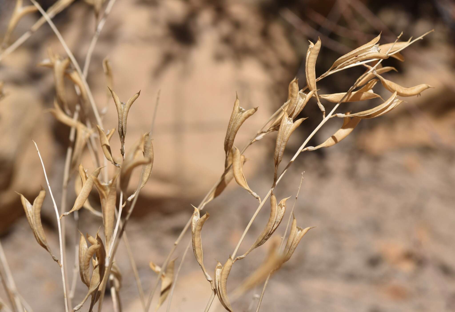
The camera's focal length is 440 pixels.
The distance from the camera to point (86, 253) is 13.9cm.
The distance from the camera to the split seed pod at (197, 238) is 14.9cm.
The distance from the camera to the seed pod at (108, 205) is 13.4cm.
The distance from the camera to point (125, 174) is 12.6cm.
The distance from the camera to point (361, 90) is 15.9cm.
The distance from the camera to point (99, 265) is 14.3cm.
